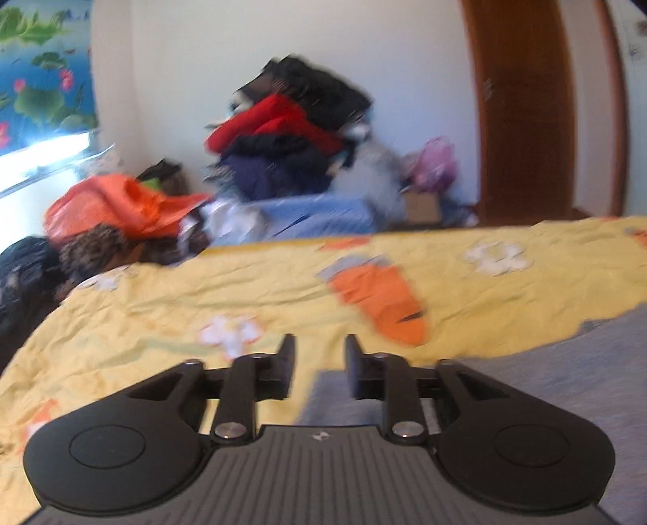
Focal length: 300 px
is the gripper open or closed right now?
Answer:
It's open, with a clear gap between the two fingers.
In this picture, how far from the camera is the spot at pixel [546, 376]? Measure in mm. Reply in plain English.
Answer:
Maybe 184 mm.
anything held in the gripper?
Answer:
No, there's nothing between the fingers.
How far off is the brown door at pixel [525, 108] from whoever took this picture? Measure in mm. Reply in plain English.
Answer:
1568 mm.
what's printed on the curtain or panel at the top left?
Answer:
It has green leaves and pink flowers on a blue background.
